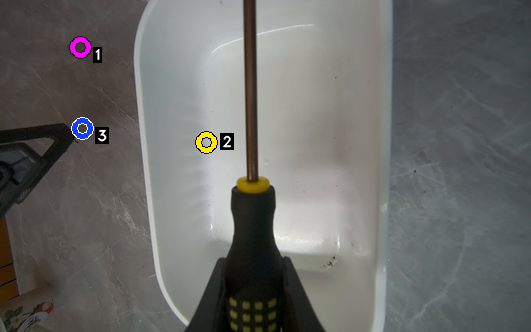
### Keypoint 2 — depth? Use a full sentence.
The range from the camera to keypoint 2 is 7.6 inches.

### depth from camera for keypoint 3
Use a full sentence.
The distance between the lens and keypoint 3 is 10.3 inches.

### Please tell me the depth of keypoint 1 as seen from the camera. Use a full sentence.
The scene depth at keypoint 1 is 9.7 inches.

